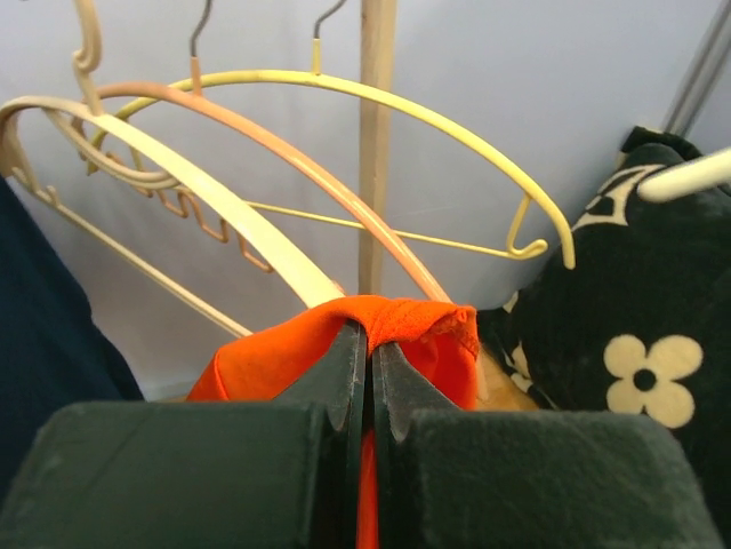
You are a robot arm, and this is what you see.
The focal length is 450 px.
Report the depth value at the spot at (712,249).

475 mm

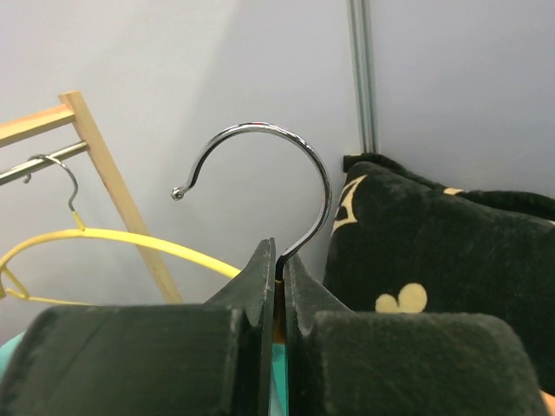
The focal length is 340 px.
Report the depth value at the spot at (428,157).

680 mm

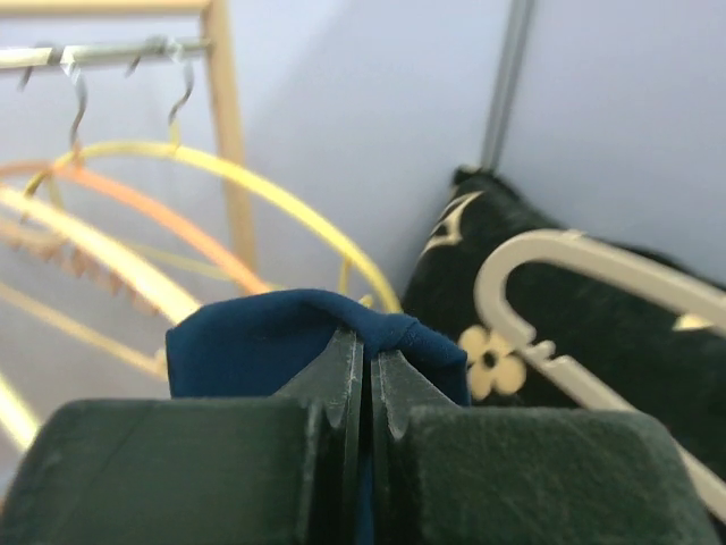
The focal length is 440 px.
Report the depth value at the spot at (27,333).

545 mm

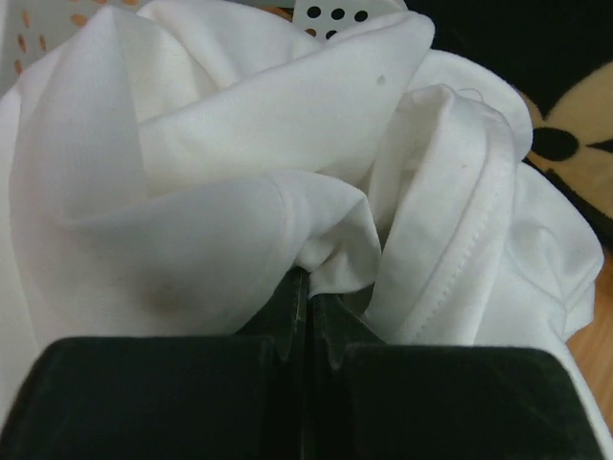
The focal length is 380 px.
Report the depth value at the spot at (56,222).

83 mm

